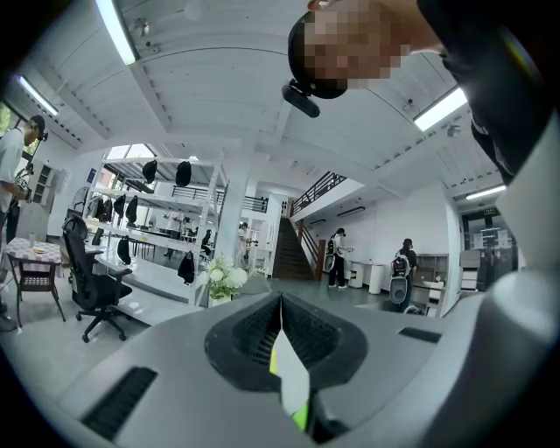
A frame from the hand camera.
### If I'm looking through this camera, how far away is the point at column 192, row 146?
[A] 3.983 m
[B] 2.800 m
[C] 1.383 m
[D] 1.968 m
A

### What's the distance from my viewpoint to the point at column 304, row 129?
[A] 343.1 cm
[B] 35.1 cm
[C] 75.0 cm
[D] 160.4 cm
D

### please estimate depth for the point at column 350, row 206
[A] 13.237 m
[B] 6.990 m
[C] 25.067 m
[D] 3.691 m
D

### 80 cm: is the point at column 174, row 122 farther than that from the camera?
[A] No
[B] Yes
B

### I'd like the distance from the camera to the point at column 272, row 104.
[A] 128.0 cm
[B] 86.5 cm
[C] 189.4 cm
A

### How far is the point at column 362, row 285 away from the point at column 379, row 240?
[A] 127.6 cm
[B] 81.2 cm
A

